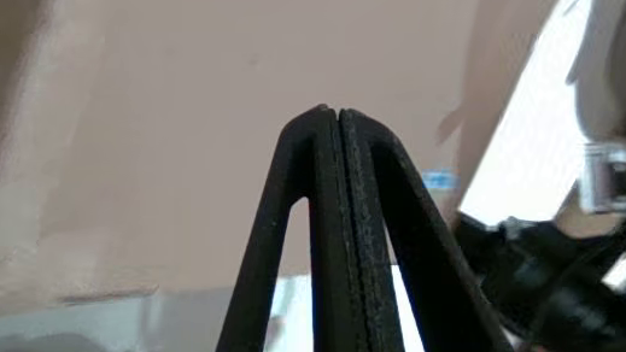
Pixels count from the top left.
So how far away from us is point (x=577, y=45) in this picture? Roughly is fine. 0.88 m.
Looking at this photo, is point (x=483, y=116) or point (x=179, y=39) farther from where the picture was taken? Point (x=483, y=116).
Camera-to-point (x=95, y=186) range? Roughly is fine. 0.25 m.
